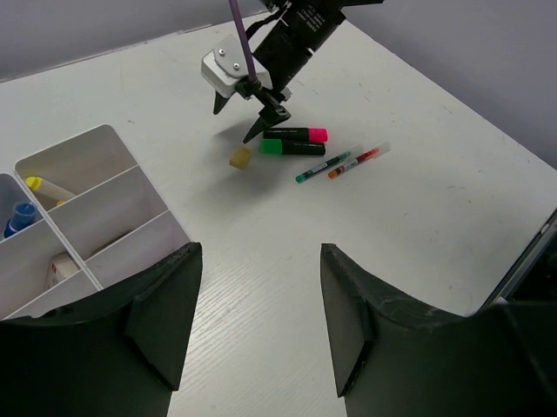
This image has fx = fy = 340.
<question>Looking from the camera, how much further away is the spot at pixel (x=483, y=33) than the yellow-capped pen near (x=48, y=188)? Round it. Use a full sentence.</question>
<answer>The additional distance from the camera to the spot at pixel (x=483, y=33), beyond the yellow-capped pen near (x=48, y=188), is 0.34m.</answer>
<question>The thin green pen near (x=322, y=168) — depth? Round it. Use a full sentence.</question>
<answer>The estimated depth of the thin green pen near (x=322, y=168) from the camera is 0.53m.</answer>
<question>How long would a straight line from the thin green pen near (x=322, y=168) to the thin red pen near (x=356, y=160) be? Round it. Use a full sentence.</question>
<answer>The Euclidean distance from the thin green pen near (x=322, y=168) to the thin red pen near (x=356, y=160) measures 0.07m.</answer>
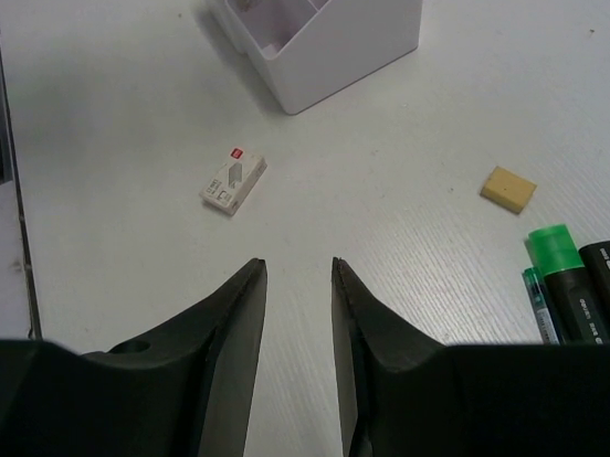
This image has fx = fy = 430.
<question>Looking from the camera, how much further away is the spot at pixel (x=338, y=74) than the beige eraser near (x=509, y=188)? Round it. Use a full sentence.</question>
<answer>The additional distance from the camera to the spot at pixel (x=338, y=74), beyond the beige eraser near (x=509, y=188), is 0.06m.</answer>
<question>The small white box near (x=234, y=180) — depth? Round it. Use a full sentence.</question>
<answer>The estimated depth of the small white box near (x=234, y=180) from the camera is 0.36m.</answer>
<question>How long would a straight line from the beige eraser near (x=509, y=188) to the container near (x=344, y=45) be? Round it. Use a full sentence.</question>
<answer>The Euclidean distance from the beige eraser near (x=509, y=188) to the container near (x=344, y=45) measures 0.17m.</answer>
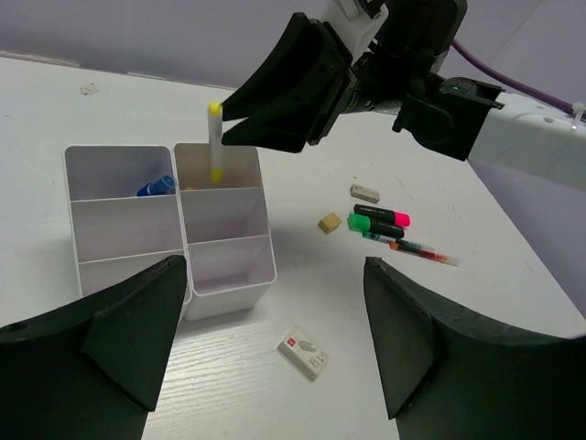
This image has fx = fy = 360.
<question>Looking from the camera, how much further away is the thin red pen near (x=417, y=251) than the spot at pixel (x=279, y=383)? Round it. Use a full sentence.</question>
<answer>The additional distance from the camera to the thin red pen near (x=417, y=251), beyond the spot at pixel (x=279, y=383), is 0.21m.</answer>
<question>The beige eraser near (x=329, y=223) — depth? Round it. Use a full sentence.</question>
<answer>The estimated depth of the beige eraser near (x=329, y=223) from the camera is 0.56m.</answer>
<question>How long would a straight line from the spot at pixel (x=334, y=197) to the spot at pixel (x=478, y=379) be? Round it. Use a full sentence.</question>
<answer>The Euclidean distance from the spot at pixel (x=334, y=197) to the spot at pixel (x=478, y=379) measures 0.57m.</answer>
